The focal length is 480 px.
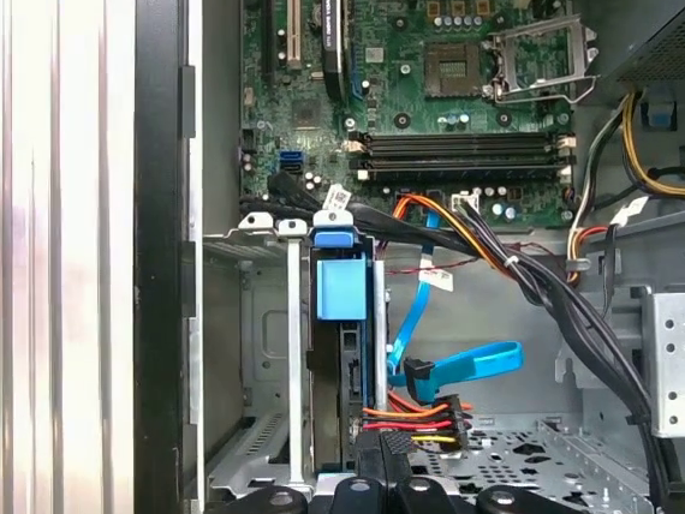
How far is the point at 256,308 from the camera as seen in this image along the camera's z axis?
364 mm

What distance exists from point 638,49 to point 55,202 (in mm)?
425

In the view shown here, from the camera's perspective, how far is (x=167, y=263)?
0.642 feet

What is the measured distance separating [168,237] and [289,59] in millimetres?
205

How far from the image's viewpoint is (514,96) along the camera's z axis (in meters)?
0.349

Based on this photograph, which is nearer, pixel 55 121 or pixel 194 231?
pixel 194 231

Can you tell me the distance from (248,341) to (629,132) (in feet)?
1.014

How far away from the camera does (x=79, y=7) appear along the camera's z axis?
0.395 meters

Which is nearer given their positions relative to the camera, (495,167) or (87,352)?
(495,167)

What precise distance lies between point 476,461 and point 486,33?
11.85 inches

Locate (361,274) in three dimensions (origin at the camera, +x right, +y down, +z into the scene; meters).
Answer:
(0.008, 0.008, 0.208)

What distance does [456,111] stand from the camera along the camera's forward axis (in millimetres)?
354

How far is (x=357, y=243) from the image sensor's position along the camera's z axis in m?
0.215

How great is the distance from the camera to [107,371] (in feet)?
1.220

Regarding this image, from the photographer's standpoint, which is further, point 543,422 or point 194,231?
point 543,422

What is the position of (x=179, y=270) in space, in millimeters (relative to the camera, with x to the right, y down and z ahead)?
(-67, 6, 197)

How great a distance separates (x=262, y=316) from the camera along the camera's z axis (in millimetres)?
364
